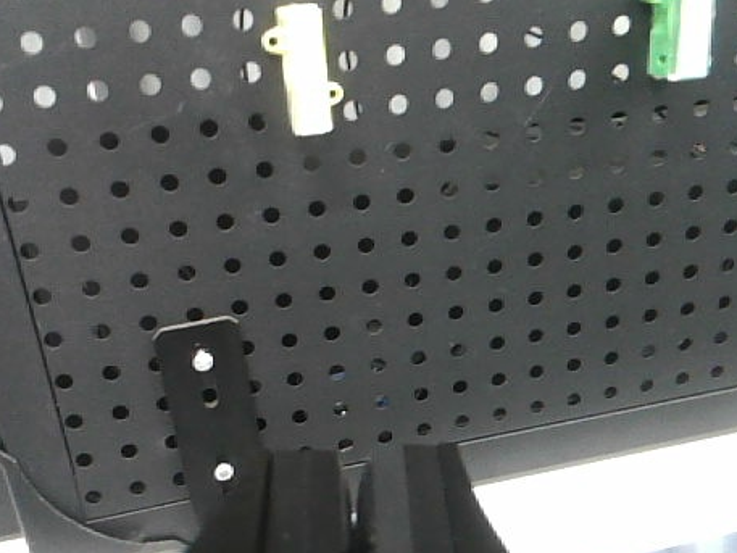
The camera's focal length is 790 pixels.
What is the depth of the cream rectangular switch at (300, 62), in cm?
23.5
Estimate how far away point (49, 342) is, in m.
0.269
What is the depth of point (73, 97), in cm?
24.2
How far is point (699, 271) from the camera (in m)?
0.309
